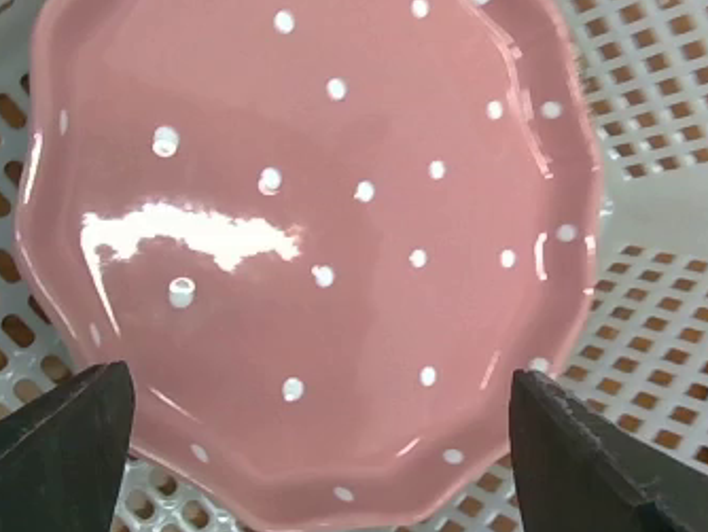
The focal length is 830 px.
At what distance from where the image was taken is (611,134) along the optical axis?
1.058 feet

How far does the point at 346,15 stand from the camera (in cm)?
24.6

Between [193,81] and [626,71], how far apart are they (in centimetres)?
16.6

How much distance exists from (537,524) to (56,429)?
0.07 metres

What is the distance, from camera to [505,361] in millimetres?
280

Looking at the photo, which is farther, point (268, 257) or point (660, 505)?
point (268, 257)

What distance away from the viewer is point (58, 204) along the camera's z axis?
19.9cm

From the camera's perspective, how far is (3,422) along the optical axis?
0.372 feet

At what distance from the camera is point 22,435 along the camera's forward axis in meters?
0.11

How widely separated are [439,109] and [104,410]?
0.17 metres

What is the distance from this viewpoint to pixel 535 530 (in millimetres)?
129

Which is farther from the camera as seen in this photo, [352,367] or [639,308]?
[639,308]

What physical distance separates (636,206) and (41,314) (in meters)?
0.23

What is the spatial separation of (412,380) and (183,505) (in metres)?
0.08

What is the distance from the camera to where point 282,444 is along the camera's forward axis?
235 mm

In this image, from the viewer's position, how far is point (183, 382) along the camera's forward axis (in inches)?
8.62

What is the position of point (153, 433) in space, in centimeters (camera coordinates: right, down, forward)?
(-5.0, 4.2, 20.8)

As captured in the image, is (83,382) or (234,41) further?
(234,41)

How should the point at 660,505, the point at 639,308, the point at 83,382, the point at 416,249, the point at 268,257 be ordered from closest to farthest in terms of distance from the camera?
the point at 660,505 < the point at 83,382 < the point at 268,257 < the point at 416,249 < the point at 639,308

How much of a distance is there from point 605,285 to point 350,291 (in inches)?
4.91

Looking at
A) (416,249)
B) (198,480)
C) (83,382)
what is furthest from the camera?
(416,249)

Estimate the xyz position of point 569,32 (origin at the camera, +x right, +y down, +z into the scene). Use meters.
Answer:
(0.079, -0.086, 0.302)

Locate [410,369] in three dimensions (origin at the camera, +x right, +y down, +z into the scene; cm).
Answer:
(1.8, 3.3, 26.1)
